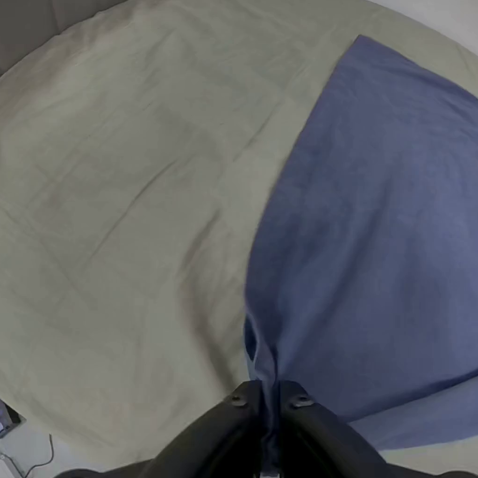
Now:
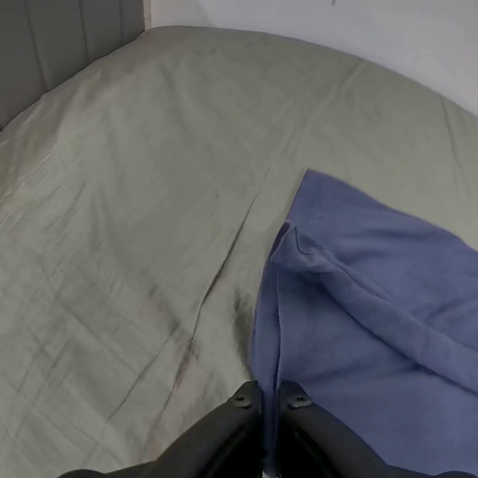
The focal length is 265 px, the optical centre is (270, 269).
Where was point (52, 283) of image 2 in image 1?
[142, 73]
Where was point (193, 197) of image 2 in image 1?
[269, 39]
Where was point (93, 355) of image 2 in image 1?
[187, 100]
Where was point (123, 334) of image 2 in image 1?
[218, 89]
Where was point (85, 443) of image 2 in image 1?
[162, 160]
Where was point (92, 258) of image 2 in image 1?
[185, 59]
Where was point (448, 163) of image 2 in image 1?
[463, 73]
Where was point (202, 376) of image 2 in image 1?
[295, 113]
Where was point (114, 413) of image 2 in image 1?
[205, 132]
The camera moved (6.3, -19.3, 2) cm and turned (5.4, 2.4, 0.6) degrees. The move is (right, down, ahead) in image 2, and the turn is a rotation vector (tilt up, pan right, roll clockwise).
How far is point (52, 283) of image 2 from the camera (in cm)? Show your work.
In image 1: (142, 73)
Lens distortion: too large to triangulate
Estimated depth ≈ 19.4 cm
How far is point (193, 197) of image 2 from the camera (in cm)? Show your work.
In image 1: (269, 39)
Lens distortion: too large to triangulate
Estimated depth ≈ 25.9 cm
